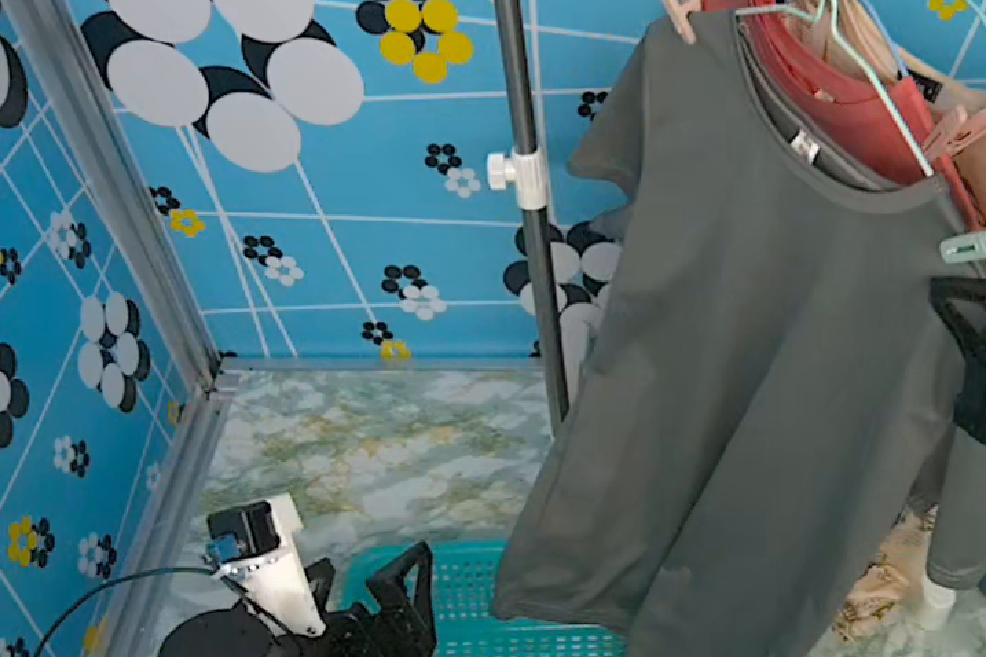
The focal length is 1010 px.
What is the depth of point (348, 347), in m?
1.255
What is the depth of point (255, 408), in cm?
119.5
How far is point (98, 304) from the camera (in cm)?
105.6
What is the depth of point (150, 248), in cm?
110.8
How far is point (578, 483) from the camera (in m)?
0.913
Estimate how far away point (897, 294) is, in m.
0.571
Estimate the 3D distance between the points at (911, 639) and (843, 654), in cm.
7.2
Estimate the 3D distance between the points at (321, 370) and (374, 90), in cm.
37.3
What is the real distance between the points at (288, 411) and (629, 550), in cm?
49.0
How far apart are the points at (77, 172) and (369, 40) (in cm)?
32.6
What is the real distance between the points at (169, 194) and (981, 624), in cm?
95.5
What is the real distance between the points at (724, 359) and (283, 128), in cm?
55.9
